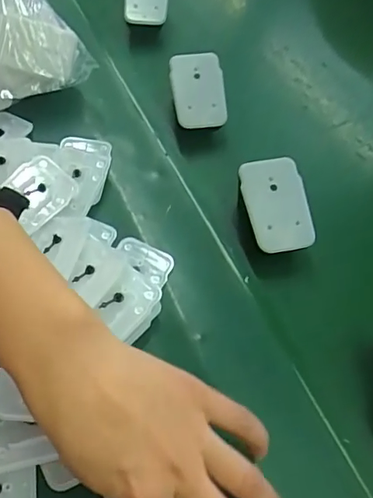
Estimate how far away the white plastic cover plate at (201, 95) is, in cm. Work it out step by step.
Endpoints: (196, 53), (196, 129)
Real span: about 6.3 cm
Apparent span = 129 - 53 = 76 px
Focal length: about 500 px
Depth = focal length * real span / apparent span = 500 * 6.3 / 76 = 41.4 cm
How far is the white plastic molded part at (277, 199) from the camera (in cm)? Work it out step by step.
Endpoints: (264, 159), (288, 251)
Real span: about 6.6 cm
Apparent span = sqrt((288 - 264)^2 + (251 - 159)^2) = 95 px
Depth = focal length * real span / apparent span = 500 * 6.6 / 95 = 34.7 cm
